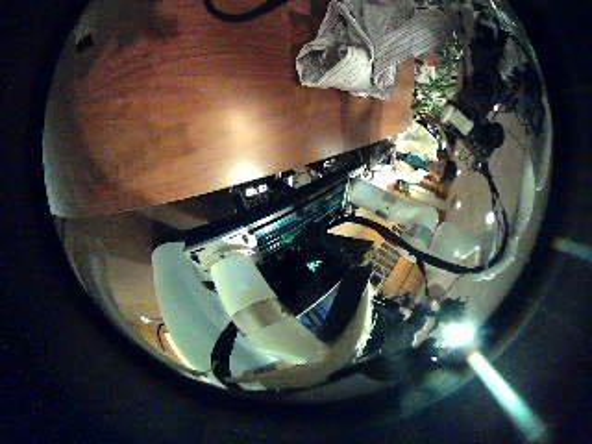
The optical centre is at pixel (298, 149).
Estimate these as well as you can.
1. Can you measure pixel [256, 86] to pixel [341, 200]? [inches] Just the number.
18.3
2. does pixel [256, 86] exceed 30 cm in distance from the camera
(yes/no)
No
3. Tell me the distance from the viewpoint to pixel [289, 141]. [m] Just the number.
0.180
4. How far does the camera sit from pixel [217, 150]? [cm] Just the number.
12.6
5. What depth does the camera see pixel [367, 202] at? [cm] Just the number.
42.2
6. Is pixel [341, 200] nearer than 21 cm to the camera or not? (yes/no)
No
